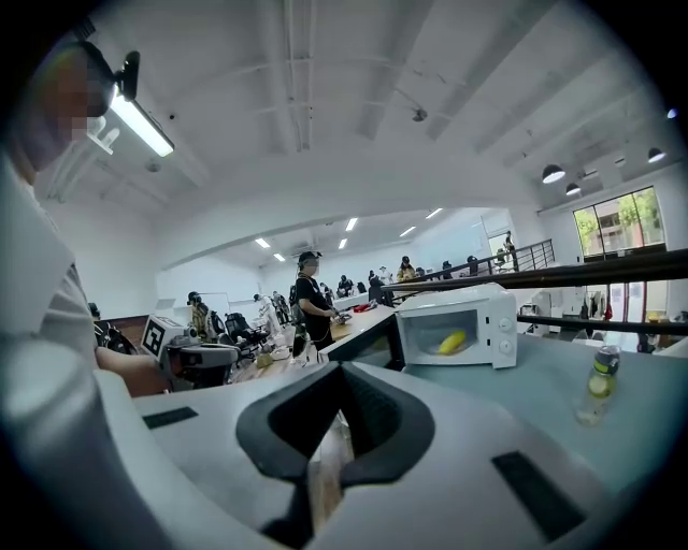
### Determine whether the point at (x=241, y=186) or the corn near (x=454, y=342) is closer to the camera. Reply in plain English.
Of the point at (x=241, y=186) and the corn near (x=454, y=342), the lower depth value goes to the corn near (x=454, y=342).

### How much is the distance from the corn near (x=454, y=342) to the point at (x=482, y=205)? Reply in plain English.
Measured point to point, the corn near (x=454, y=342) and the point at (x=482, y=205) are 3.88 metres apart.

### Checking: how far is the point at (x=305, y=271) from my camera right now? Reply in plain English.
From the viewpoint of this photo, the point at (x=305, y=271) is 1.71 metres away.

